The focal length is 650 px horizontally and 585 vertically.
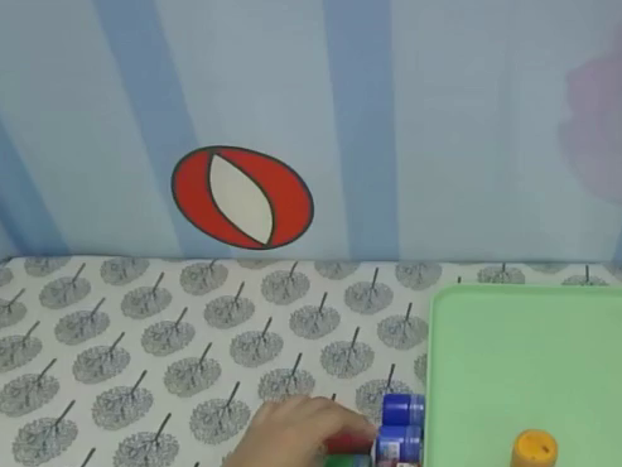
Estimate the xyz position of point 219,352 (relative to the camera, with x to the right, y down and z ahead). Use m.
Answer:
(-0.084, 0.123, 0.624)

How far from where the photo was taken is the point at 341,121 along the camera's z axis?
603 mm

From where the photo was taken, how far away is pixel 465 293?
25.02 inches

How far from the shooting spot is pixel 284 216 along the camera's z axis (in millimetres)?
689

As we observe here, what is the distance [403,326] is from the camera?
0.622m

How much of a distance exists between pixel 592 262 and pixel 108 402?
1.630ft

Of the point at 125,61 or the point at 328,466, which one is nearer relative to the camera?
the point at 328,466

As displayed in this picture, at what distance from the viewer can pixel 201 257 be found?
2.408ft

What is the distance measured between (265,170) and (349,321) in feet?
0.598

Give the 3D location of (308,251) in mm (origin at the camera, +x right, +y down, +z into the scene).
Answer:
(-1, 21, 710)

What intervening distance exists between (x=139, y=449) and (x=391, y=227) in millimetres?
328

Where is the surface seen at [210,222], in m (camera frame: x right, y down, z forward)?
(-0.100, -0.012, 0.705)

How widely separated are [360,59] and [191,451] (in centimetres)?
38.3

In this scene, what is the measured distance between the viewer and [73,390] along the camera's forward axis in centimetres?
60.4

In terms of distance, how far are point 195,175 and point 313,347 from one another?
22.1 cm

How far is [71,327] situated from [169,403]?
0.152m

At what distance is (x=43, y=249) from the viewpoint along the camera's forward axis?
30.33 inches

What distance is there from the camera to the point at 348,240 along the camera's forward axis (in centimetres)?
69.8

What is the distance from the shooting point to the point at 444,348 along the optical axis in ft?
1.895
